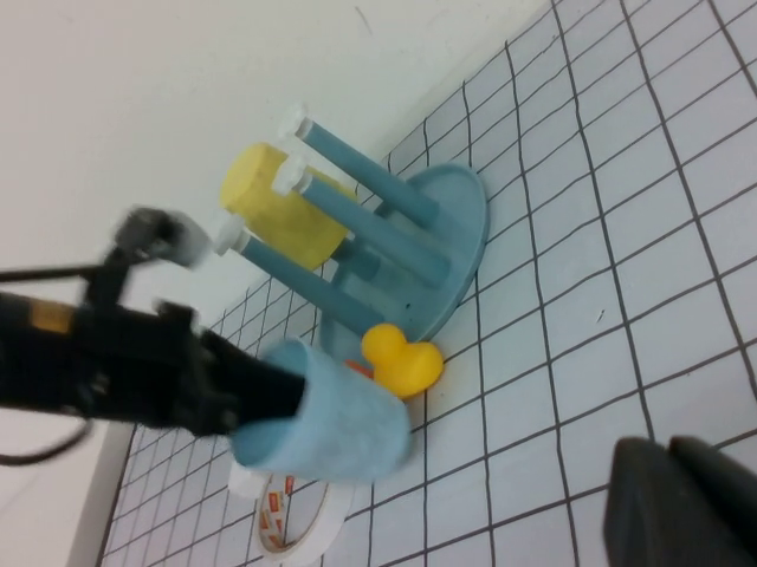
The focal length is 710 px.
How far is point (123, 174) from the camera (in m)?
0.61
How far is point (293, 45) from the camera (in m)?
0.55
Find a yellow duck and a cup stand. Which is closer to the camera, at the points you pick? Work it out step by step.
Yellow duck: at (403, 360), depth ~ 41.2 cm
Cup stand: at (455, 230), depth ~ 46.9 cm
Comparison: 41.2 < 46.9
Answer: yellow duck
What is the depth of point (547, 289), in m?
0.39
